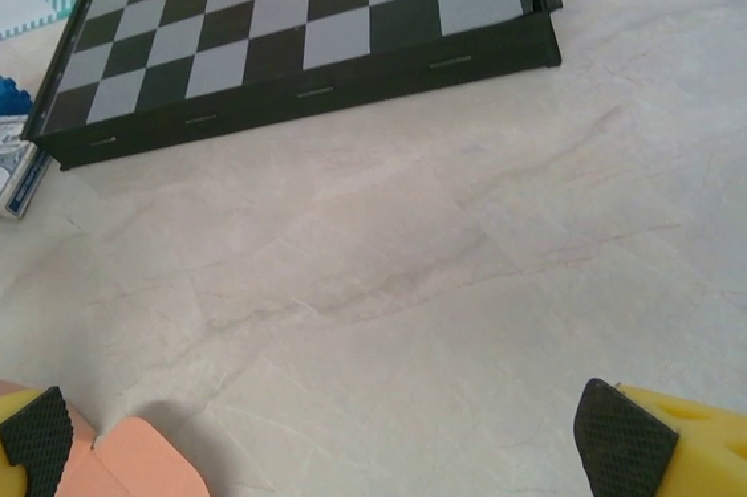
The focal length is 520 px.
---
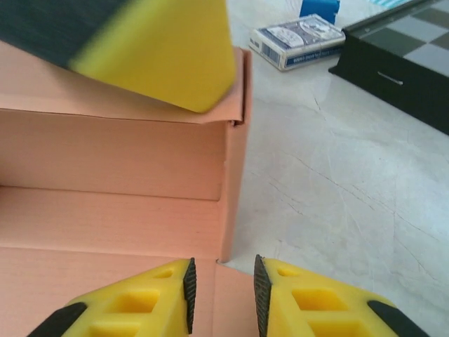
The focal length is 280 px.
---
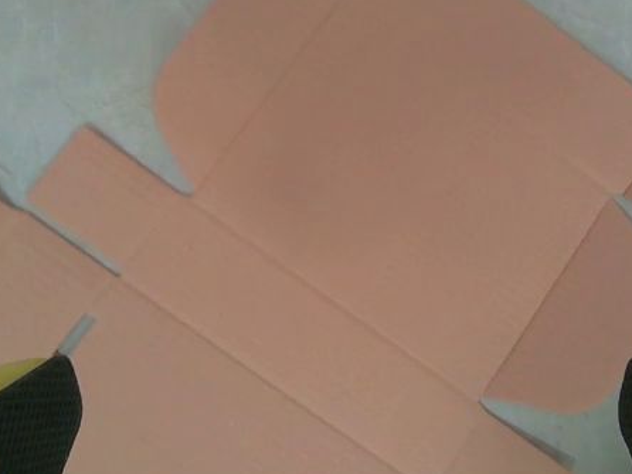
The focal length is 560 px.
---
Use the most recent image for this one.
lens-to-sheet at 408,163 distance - 22.6 cm.
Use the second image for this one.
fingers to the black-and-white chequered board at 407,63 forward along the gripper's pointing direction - 16.2 cm.
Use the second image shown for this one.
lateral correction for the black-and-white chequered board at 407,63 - Right by 14.4 cm.
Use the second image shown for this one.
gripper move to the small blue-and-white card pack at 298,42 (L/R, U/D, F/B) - Right by 7.5 cm; up by 6.5 cm; forward by 23.7 cm.
